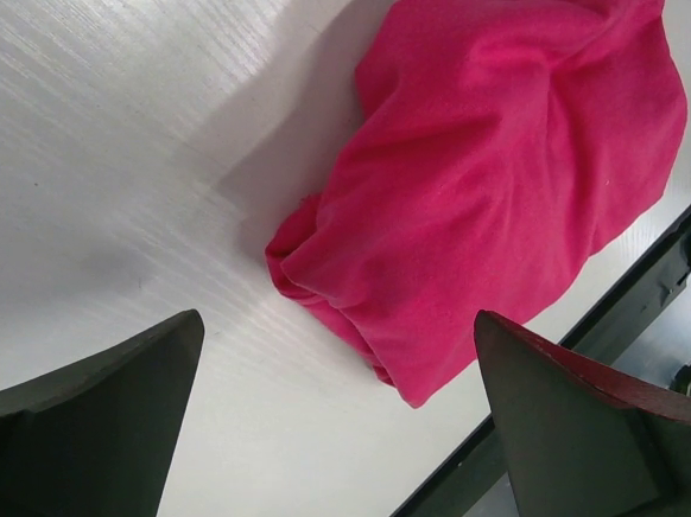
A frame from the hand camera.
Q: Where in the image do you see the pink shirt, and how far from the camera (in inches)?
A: (493,178), 5.7in
